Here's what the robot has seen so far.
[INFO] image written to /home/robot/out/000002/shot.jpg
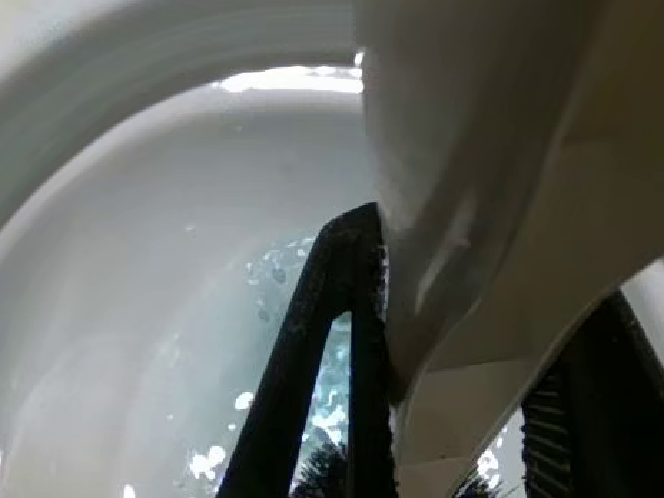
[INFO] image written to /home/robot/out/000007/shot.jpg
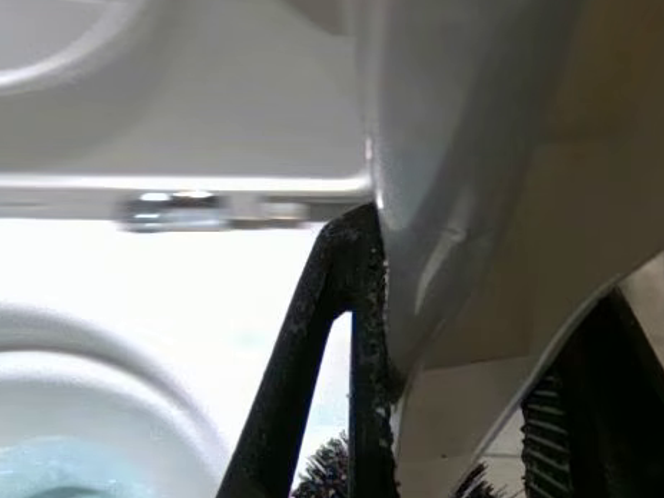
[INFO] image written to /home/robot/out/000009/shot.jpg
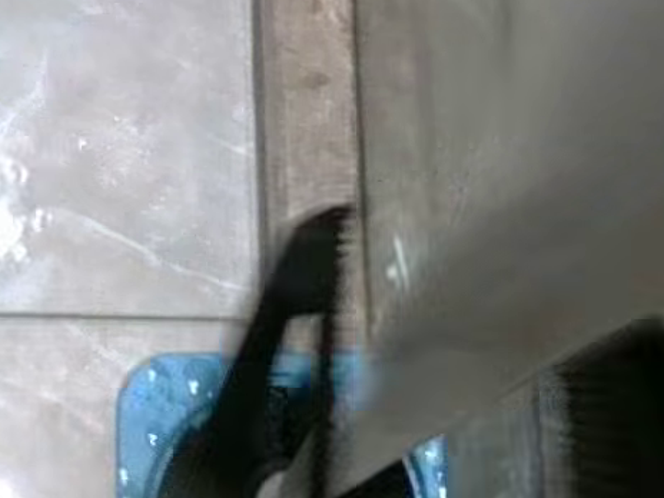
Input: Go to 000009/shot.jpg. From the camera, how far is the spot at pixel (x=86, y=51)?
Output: 0.482 metres
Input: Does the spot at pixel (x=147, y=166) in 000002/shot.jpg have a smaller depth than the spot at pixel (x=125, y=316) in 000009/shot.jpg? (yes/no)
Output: yes
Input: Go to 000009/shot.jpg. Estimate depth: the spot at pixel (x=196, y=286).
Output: 0.462 metres
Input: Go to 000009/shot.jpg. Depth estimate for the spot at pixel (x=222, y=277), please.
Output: 0.466 metres
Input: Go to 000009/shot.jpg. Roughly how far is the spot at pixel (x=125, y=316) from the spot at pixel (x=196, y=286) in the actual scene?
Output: 0.038 metres
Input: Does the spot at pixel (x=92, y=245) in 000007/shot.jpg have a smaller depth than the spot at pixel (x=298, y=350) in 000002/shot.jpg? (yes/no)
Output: no
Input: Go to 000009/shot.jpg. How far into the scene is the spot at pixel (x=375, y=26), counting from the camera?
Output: 0.470 metres
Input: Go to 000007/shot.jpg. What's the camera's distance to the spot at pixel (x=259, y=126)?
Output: 0.435 metres
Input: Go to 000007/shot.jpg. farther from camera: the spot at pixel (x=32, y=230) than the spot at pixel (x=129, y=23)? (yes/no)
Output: yes
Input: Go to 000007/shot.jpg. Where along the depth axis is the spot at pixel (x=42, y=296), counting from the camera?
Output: 0.487 metres
